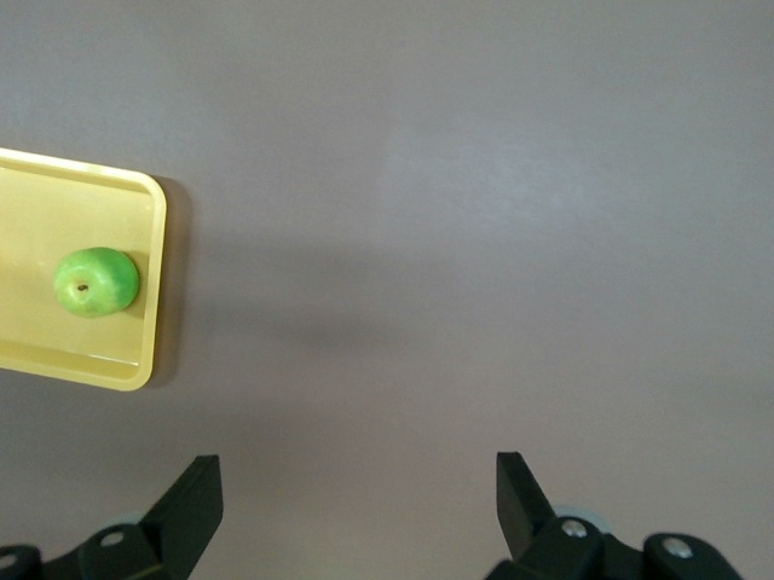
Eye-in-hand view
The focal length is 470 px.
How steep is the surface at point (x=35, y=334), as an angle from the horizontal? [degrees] 2
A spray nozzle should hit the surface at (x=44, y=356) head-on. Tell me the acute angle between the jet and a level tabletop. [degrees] 17
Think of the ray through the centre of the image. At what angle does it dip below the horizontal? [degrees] 80
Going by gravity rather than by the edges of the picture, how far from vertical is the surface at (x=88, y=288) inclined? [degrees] 82
